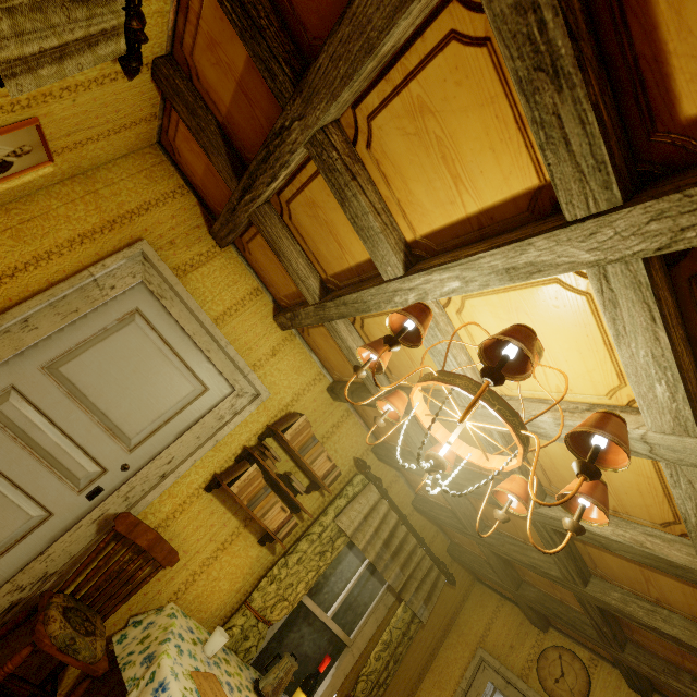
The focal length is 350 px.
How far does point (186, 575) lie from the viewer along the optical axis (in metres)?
2.66

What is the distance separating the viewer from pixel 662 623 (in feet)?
6.73

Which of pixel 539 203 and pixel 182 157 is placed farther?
pixel 182 157

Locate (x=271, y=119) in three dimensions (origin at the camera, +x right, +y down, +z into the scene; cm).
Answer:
(-38, -113, 171)

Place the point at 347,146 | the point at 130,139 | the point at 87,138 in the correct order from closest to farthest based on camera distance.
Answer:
the point at 347,146 → the point at 87,138 → the point at 130,139

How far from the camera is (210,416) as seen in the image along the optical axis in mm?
2789

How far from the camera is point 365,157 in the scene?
4.86ft

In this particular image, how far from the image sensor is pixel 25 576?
2.18 m

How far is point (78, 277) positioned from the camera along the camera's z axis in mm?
2330

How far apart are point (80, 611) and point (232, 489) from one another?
1048 millimetres

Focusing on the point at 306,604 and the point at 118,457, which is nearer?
the point at 118,457

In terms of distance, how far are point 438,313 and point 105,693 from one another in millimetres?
3344

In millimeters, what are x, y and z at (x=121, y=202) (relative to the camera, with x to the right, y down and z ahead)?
(-1640, -1058, 2518)

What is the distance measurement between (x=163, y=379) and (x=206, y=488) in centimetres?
91

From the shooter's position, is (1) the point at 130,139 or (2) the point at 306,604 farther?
(2) the point at 306,604

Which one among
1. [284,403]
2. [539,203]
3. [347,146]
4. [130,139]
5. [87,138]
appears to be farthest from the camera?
[284,403]

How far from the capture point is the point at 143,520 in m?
2.52

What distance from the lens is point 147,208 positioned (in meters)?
2.61

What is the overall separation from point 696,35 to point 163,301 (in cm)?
287

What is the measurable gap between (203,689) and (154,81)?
136 inches

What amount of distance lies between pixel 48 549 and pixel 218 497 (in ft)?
3.45

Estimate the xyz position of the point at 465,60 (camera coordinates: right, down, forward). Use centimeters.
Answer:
(34, -85, 102)

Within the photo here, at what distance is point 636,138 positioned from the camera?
0.89 m
